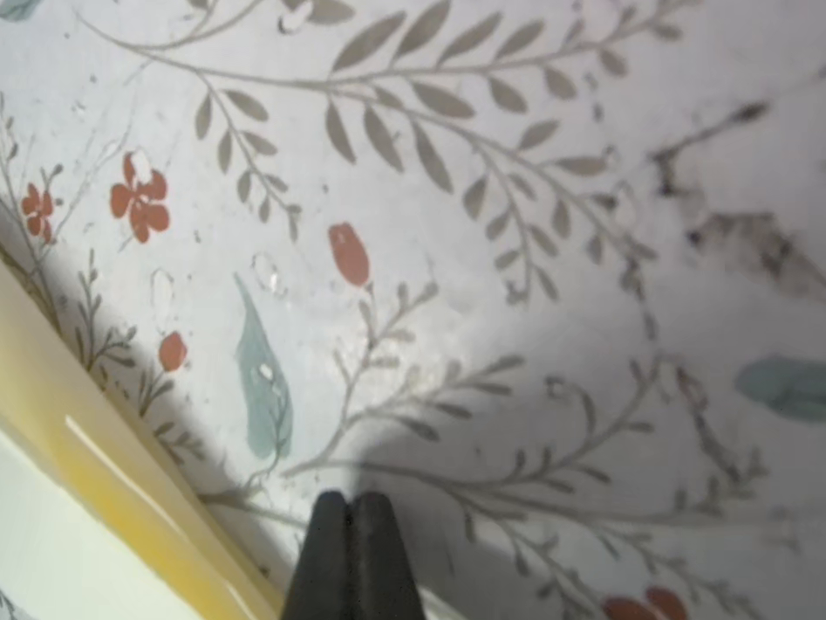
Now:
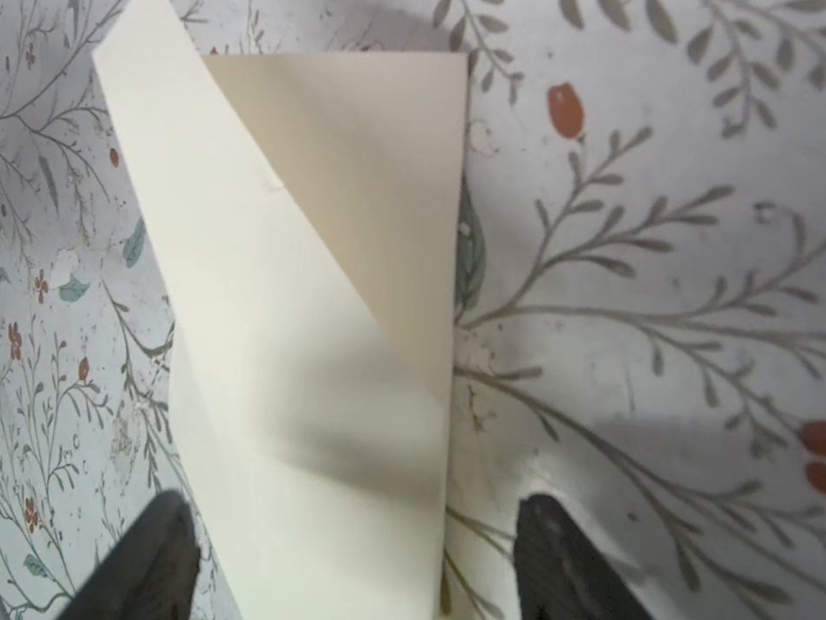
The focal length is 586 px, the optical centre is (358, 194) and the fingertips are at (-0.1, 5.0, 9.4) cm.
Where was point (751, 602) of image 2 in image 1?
out of view
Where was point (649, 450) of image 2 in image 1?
[471, 610]
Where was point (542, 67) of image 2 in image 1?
[318, 202]
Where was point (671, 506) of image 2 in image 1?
out of view
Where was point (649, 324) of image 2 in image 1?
[457, 490]
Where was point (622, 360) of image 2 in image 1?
[436, 522]
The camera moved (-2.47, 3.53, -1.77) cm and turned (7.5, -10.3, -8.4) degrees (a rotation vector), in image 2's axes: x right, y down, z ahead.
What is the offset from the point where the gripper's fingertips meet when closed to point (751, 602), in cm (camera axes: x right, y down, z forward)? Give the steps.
Same point in image 1: out of view, so can't triangulate
Estimated depth ~ 8.6 cm
Right of the camera ~ 5.8 cm
Down from the camera ~ 5.6 cm
Offset = (right, down, depth) - fingertips = (5.8, 5.6, 8.6) - (-0.1, 5.0, 9.4) = (5.9, 0.6, -0.8) cm
Between the fingers? no
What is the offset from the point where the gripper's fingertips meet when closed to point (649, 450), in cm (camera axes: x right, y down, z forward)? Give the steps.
Same point in image 1: (471, 610)
Lens distortion: small
With the camera's turn undone = (471, 610) rotated by (-7.5, 10.3, 8.4) degrees = (525, 785)
Disparity in y = 785 - 450 = 335 px
Pixels from centre = 785 - 194 = 591 px
Depth = (focal length * move down - pixels from centre * move ahead) / disparity = (586 * 3.53 - 591 * (-1.77)) / 335 = (2068.58 - (-1046.07)) / 335 = 3114.65 / 335 = 9.3 cm
Right of the camera ~ 4.6 cm
Down from the camera ~ 3.8 cm
Offset = (right, down, depth) - fingertips = (4.6, 3.8, 9.3) - (-0.1, 5.0, 9.4) = (4.7, -1.2, -0.1) cm
Between the fingers? maybe
